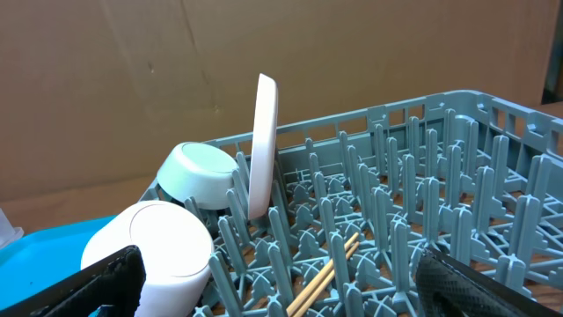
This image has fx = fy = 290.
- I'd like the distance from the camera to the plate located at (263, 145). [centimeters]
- Approx. 29.2 centimeters
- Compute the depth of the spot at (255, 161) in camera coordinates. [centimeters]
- Approx. 29.3 centimeters
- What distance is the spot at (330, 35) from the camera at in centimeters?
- Approx. 53.0 centimeters
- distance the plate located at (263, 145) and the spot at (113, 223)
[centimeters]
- Approx. 16.3 centimeters
